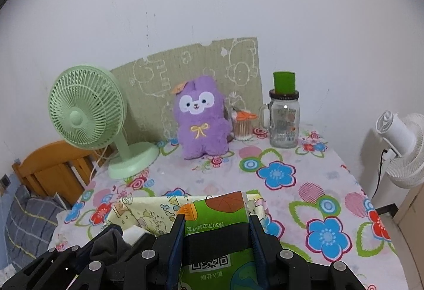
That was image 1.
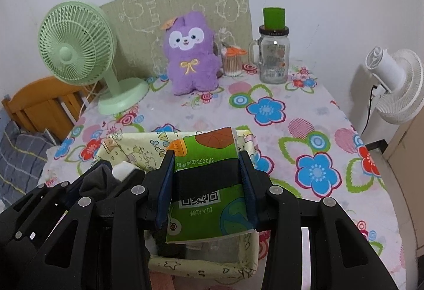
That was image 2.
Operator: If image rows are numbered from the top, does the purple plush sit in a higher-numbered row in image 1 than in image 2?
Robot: yes
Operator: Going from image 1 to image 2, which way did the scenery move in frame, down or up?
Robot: up
